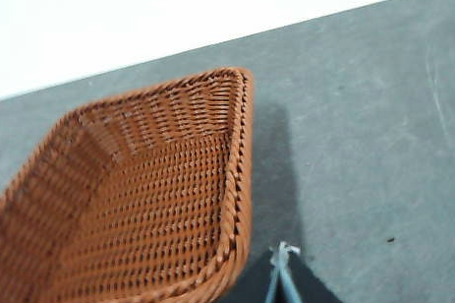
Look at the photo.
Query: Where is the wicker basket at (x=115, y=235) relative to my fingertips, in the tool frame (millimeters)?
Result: left 130, down 98, forward 189
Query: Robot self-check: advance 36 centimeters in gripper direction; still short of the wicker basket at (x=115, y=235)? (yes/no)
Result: no
